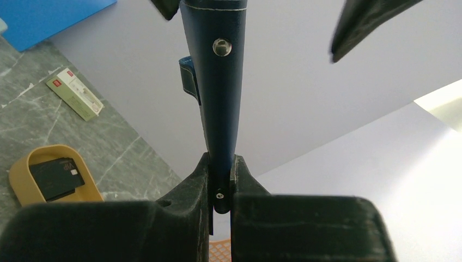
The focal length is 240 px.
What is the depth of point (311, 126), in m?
0.834
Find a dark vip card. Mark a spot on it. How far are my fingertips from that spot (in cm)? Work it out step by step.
Where the fingertips would meet: pixel (226, 159), depth ≈ 14.9 cm
Dark vip card: pixel (56, 176), depth ≈ 38.2 cm
Ahead = object depth − fingertip depth = 38.2 − 14.9 = 23.3 cm
Right of the fingertips ≈ -28.5 cm
Down from the fingertips ≈ 5.7 cm
Straight-line distance = √(ahead² + right² + down²) = √(23.3² + (-28.5)² + 5.7²) = 37.3 cm
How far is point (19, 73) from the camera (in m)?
0.443
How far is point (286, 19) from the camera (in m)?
0.630
